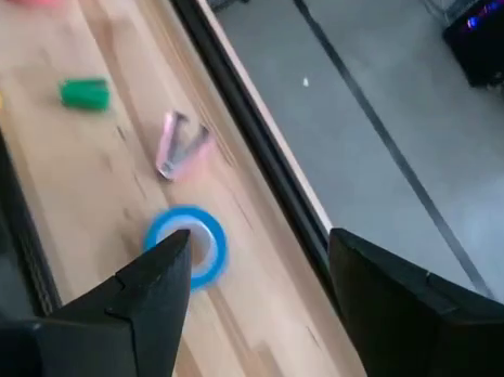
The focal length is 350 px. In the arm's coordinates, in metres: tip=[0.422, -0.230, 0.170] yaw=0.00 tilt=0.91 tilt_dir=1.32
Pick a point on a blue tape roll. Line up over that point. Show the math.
Blue tape roll: pixel (190, 218)
Where the gripper would land: (172, 318)
Error right in the image ~ 0.003 m
Error up in the image ~ 0.068 m
Image right, in the arm's axes = (cos(yaw), sin(yaw)) = (cos(0.00), sin(0.00)) = (1.000, 0.000)
Image up, in the arm's axes = (-sin(yaw), cos(yaw)) = (0.000, 1.000)
Move = error right * image right + error up * image up = 0.003 * (1.000, 0.000) + 0.068 * (0.000, 1.000) = (0.003, 0.068) m
Goal = tip + move = (0.422, -0.230) + (0.003, 0.068) = (0.425, -0.162) m
Distance to move = sqrt(0.003**2 + 0.068**2) = 0.068 m
Lined up before moving (within 0.02 m)? 0.068 >= 0.02, so no
